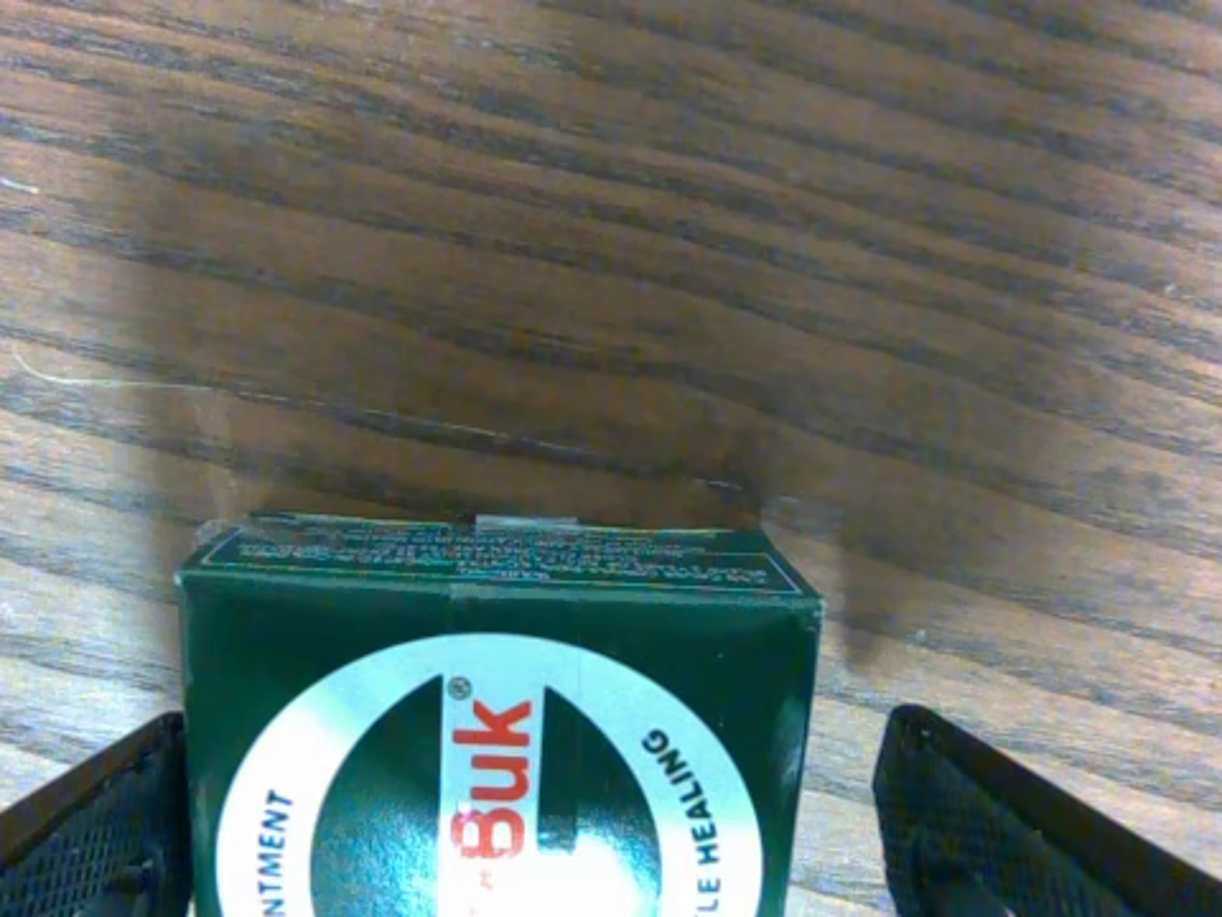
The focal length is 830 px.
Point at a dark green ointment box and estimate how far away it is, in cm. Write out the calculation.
Pixel: (500, 696)
Opposite edges: (187, 715), (808, 715)
Size in the image = 808 - 187 = 621 px
True size ≈ 6.0 cm
Depth = focal length * true size / size in the image = 830 * 6.0 / 621 = 8.0 cm
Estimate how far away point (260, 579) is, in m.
0.08
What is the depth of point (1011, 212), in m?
0.09
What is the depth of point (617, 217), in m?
0.09
